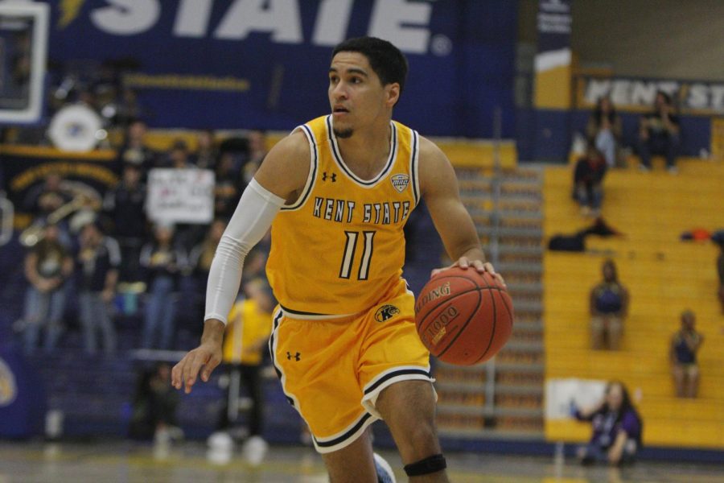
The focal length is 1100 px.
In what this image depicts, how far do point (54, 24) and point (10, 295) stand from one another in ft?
22.5

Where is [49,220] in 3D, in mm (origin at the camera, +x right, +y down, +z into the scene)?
(-4804, -315, 16859)

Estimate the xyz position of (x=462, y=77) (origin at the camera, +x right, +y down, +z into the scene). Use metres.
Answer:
(1.98, -3.23, 21.64)

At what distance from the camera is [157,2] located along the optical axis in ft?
71.5

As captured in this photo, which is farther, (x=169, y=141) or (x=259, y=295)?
(x=169, y=141)

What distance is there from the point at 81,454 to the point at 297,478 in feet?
10.9

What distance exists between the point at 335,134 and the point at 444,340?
1.01m

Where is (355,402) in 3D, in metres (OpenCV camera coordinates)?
(-0.03, 0.72, 4.89)

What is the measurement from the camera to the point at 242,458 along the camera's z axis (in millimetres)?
11852

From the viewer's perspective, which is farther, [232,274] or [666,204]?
[666,204]

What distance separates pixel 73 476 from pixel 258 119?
12557mm

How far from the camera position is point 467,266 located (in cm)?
466

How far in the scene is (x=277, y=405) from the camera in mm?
14203

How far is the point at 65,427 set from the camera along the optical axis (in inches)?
558

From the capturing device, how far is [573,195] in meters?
18.8

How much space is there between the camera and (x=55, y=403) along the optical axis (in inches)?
564

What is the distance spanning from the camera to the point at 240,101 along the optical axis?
21.4 m

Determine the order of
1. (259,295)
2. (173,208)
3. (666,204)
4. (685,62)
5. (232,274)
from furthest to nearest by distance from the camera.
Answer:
(685,62) → (666,204) → (173,208) → (259,295) → (232,274)

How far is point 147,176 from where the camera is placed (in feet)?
54.2

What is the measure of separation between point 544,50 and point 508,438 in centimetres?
920

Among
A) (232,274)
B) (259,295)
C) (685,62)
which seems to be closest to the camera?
(232,274)

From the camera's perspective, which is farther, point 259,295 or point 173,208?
point 173,208

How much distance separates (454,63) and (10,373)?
37.8 ft
